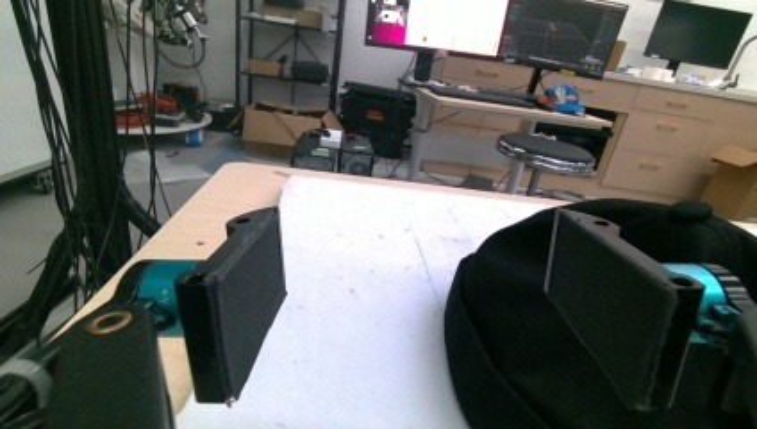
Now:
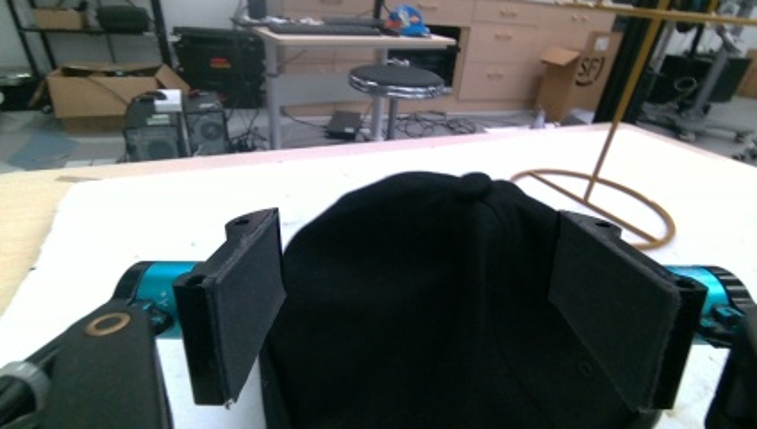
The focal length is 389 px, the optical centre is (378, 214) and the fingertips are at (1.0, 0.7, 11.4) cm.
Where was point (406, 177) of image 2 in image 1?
[612, 201]
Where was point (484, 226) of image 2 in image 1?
[707, 241]
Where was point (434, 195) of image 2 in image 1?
[646, 215]
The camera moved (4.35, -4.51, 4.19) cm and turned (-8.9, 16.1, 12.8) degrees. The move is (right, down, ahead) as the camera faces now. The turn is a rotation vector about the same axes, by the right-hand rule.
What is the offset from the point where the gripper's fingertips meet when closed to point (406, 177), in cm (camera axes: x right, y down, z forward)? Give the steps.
Same point in image 1: (612, 201)
Lens distortion: small
Without the rotation = (612, 201) rotated by (8.9, -16.1, -12.8) degrees = (472, 109)
Shift in y = 109 - 177 = -68 px
Pixels from centre = 109 - 214 = -105 px
Depth = (focal length * move down - pixels from centre * move ahead) / shift = (389 * (-4.51) - (-105) * 4.19) / (-68) = (-1754.39 - (-439.95)) / (-68) = -1314.44 / (-68) = 19.3 cm
Right of the camera = (x - centre x) * depth / focal length = (406 - 378) * 19.3 / 389 = 1.4 cm
Down from the camera = (y - centre y) * depth / focal length = (177 - 214) * 19.3 / 389 = -1.8 cm
Offset = (right, down, depth) - fingertips = (1.4, -1.8, 19.3) - (1.0, 0.7, 11.4) = (0.4, -2.5, 7.9) cm
Would the fingertips close on that exact spot? no
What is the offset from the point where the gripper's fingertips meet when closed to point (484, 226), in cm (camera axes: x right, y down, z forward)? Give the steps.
Same point in image 1: (707, 241)
Lens distortion: small
Without the rotation = (707, 241) rotated by (8.9, -16.1, -12.8) degrees = (548, 130)
Shift in y = 130 - 226 = -96 px
Pixels from centre = 130 - 214 = -84 px
Depth = (focal length * move down - pixels from centre * move ahead) / shift = (389 * (-4.51) - (-84) * 4.19) / (-96) = (-1754.39 - (-351.96)) / (-96) = -1402.43 / (-96) = 14.6 cm
Right of the camera = (x - centre x) * depth / focal length = (484 - 378) * 14.6 / 389 = 4.0 cm
Down from the camera = (y - centre y) * depth / focal length = (226 - 214) * 14.6 / 389 = 0.5 cm
Offset = (right, down, depth) - fingertips = (4.0, 0.5, 14.6) - (1.0, 0.7, 11.4) = (3.0, -0.2, 3.2) cm
Would the fingertips close on that exact spot? no
